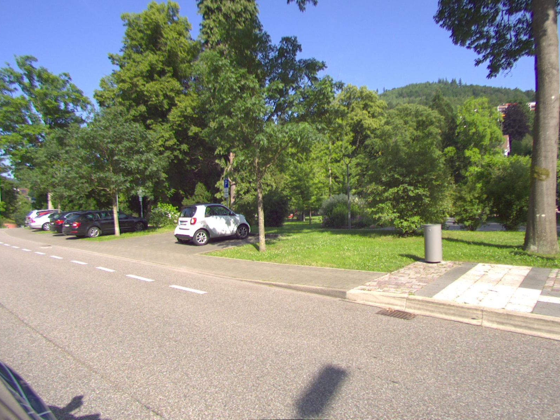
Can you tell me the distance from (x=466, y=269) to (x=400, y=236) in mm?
5427

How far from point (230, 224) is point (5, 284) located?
7453 millimetres

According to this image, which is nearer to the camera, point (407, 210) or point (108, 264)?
point (108, 264)

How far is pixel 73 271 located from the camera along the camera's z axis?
30.2 ft

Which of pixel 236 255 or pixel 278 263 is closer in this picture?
pixel 278 263

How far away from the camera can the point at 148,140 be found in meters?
19.7

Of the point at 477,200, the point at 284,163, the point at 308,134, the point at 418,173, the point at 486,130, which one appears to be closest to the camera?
the point at 308,134

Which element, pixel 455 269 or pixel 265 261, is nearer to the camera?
pixel 455 269

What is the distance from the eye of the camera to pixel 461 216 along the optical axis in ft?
43.1

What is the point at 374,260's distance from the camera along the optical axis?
7.83 m

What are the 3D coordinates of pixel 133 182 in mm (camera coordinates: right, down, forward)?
(-7644, -1420, 18616)

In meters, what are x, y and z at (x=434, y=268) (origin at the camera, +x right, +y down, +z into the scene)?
(3.02, 1.12, 6.72)

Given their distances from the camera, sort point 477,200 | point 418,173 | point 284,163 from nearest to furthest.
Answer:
point 284,163 → point 418,173 → point 477,200

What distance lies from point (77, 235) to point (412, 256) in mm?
17659

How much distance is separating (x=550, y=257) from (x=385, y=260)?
3.28 m

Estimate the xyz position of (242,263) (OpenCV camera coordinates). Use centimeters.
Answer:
(-97, 135, 920)

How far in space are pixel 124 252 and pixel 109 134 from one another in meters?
6.62

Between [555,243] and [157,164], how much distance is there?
55.3 ft

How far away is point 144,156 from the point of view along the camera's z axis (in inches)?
695

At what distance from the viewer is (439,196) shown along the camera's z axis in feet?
35.8

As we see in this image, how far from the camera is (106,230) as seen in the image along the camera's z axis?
20092 millimetres

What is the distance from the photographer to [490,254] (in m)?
7.52

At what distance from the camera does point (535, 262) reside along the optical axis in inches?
263
